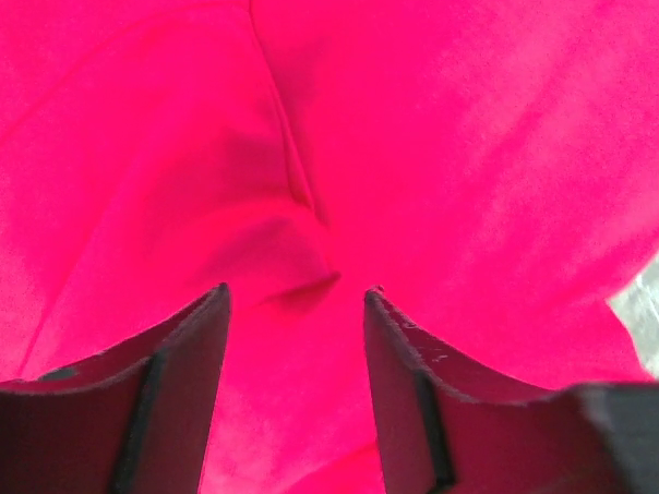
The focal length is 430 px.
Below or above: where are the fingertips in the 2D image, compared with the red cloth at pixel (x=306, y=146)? In the 2D image, the fingertips are below the red cloth at pixel (x=306, y=146).
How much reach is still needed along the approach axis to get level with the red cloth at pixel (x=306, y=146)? 64 mm ahead.
